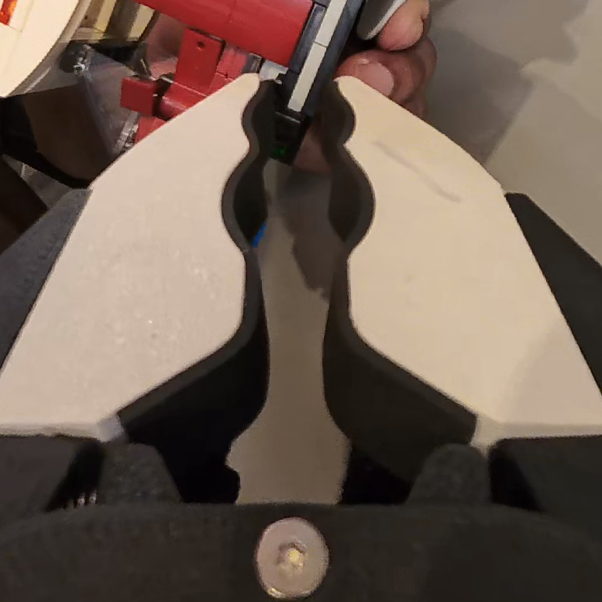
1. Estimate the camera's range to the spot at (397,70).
177 millimeters
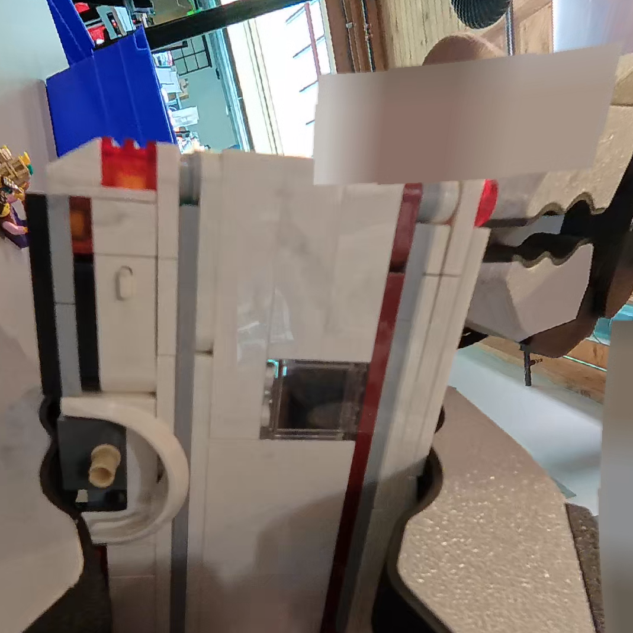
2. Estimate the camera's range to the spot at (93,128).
437 millimeters
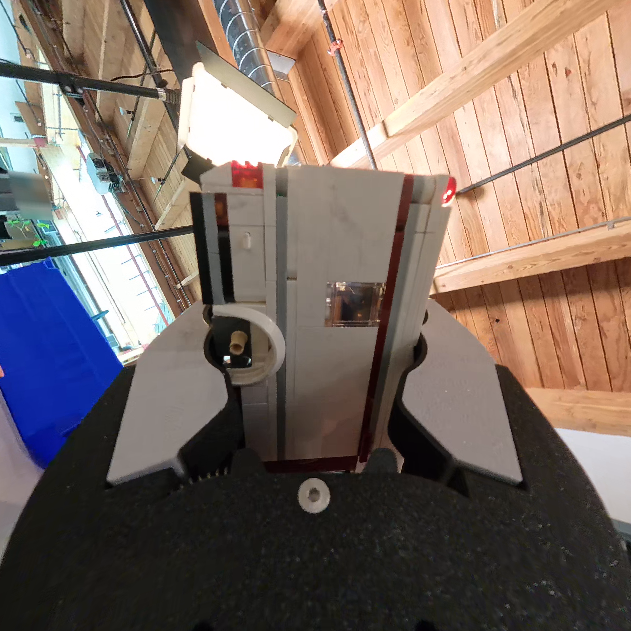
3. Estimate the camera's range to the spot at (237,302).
85 millimeters
